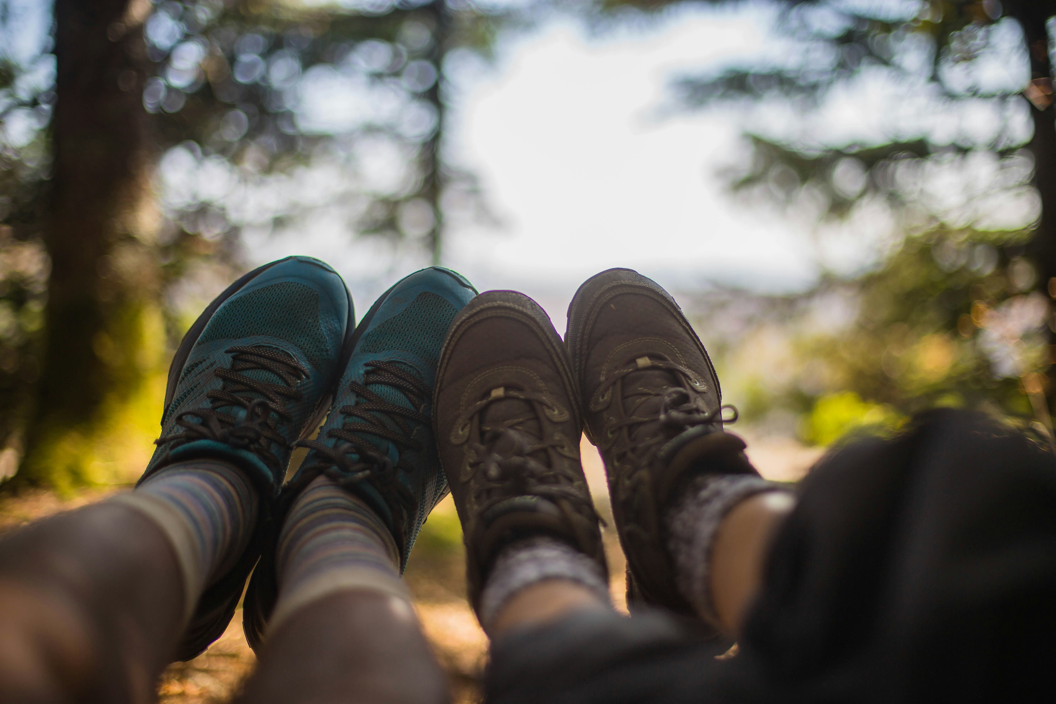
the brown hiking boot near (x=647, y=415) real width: 10 centimeters
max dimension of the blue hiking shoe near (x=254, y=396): 31 centimeters
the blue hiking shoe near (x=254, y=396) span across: 11 centimeters
